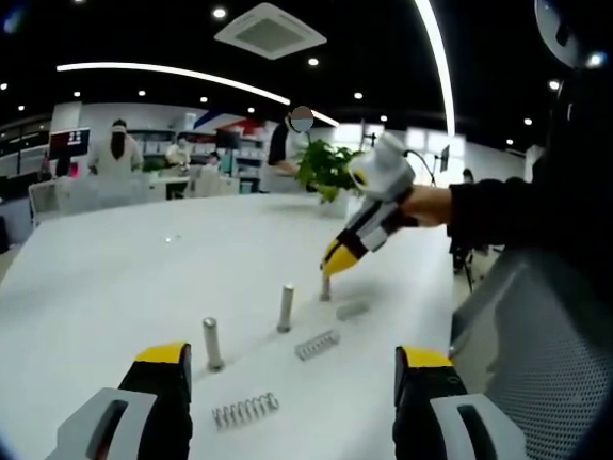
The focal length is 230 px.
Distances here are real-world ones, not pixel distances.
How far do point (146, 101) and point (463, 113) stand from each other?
20.731 ft

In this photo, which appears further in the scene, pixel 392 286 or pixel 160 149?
pixel 160 149

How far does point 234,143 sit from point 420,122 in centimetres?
411.5

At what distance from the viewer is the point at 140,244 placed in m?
0.423

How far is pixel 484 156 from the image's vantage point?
3.330 meters

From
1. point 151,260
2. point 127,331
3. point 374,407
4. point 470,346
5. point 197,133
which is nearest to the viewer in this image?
point 374,407

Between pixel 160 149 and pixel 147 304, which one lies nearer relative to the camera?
pixel 147 304

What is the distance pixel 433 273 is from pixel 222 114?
18.271 feet

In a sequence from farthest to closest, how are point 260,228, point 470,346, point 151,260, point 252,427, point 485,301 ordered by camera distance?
1. point 260,228
2. point 151,260
3. point 485,301
4. point 470,346
5. point 252,427

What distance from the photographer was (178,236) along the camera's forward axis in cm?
51.5

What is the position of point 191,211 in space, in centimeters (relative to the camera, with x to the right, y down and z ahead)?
(-46.1, -7.7, 82.2)

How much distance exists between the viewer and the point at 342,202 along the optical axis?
0.968 m

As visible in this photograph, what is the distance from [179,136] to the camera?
4020 millimetres

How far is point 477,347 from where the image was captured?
19.4 cm

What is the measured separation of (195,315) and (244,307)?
6.6 cm

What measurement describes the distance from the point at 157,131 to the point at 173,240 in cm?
472.3

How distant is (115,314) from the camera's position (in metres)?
0.194

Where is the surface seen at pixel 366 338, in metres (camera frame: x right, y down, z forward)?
(0.072, 0.128, 0.239)

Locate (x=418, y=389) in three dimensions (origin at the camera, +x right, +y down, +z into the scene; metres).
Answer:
(0.046, 0.063, 0.066)

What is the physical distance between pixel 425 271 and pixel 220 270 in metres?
0.442

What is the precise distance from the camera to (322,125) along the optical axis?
17.309ft

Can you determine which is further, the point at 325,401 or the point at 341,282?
the point at 341,282

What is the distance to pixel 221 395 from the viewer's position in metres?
0.141
